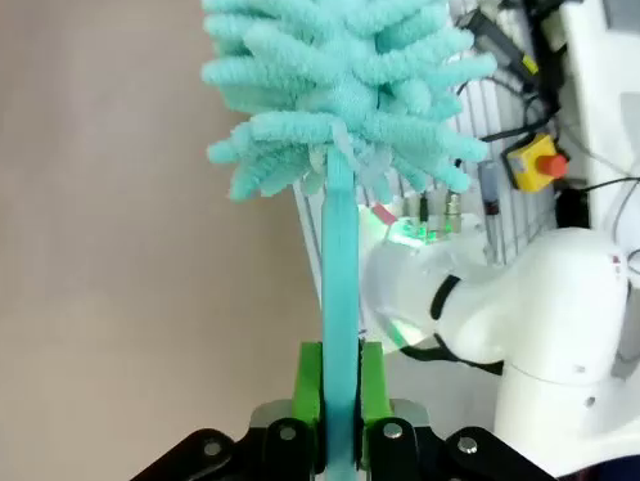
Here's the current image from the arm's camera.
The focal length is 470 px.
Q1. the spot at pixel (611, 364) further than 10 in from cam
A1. Yes

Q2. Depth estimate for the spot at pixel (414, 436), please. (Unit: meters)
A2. Approximately 0.094 m.

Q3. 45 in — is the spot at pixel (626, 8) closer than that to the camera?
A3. Yes

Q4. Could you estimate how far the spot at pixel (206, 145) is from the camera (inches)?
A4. The depth is 18.4 in.

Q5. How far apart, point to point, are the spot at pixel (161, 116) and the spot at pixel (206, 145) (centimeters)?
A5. Just about 5.7 cm.

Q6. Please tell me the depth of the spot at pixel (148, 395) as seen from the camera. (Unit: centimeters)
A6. Depth: 49.6 cm.

